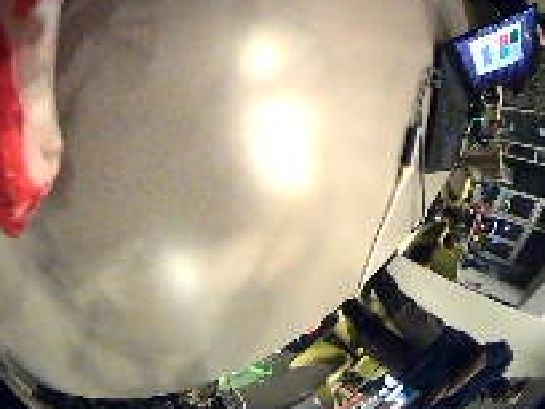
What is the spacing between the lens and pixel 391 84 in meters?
0.198

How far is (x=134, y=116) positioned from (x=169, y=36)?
54mm

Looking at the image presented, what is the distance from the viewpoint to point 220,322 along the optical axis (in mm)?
209

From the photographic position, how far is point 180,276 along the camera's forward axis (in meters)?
0.161

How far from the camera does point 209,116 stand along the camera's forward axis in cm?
11.9

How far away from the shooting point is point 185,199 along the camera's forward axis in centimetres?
13.6

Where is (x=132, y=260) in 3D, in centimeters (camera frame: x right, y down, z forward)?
(-10.3, 4.8, 13.5)

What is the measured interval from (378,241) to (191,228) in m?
0.289

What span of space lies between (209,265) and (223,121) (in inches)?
4.67

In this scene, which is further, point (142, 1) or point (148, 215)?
point (148, 215)

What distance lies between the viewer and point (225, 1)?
86 mm

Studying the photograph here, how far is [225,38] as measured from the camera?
99 millimetres

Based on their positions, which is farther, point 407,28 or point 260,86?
point 407,28

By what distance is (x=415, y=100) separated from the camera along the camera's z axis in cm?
24.2

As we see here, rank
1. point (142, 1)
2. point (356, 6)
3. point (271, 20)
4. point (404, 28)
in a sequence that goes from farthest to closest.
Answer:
point (404, 28), point (356, 6), point (271, 20), point (142, 1)

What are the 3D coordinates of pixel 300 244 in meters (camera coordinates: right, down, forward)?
(0.029, 0.043, 0.217)

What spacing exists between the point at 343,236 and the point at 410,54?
28.0 cm

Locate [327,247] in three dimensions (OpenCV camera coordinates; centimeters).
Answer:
(6.5, 5.4, 24.5)

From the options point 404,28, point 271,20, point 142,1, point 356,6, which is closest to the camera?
point 142,1

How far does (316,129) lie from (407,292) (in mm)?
2207

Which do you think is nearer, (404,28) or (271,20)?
(271,20)

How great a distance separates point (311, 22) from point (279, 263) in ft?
0.753

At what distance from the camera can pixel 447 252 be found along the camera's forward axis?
1900mm
